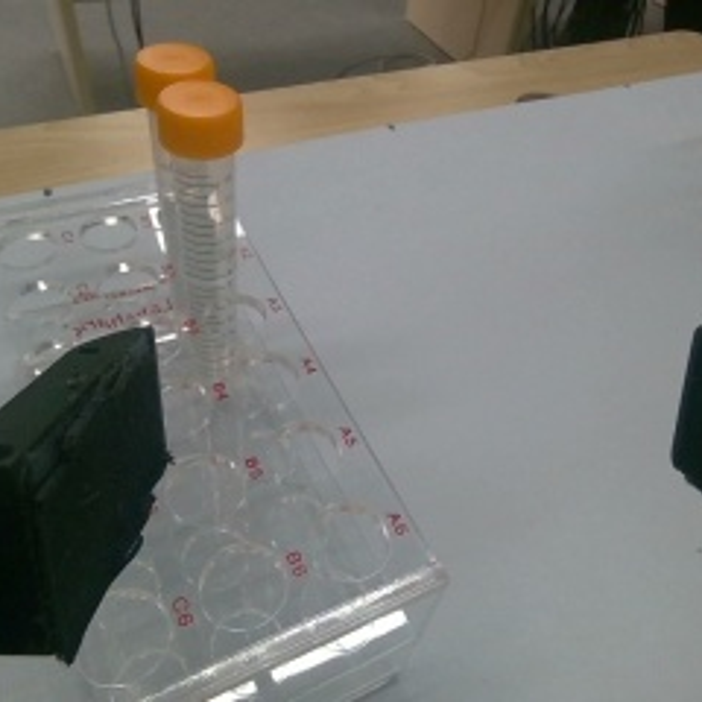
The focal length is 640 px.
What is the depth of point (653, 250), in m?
0.334
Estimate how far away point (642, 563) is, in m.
0.217
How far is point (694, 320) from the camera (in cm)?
30.0
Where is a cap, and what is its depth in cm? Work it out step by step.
Position in the image: (200, 103)
Edges: (159, 121), (241, 121)
Apparent size = 241 − 159 = 82 px
Actual size ≈ 2.0 cm
Distance = focal length × actual size / apparent size = 640 × 2.0 / 82 = 15.6 cm
